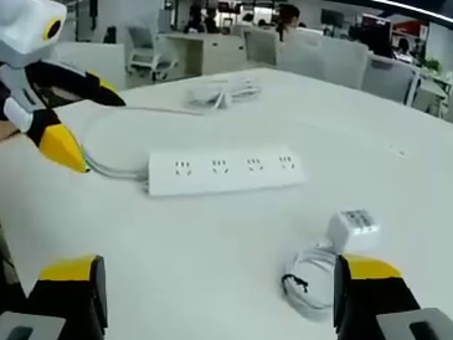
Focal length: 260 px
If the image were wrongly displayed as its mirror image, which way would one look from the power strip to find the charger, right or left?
left
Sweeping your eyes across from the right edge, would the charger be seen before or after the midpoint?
before
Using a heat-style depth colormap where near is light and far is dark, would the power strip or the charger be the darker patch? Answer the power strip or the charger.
the power strip
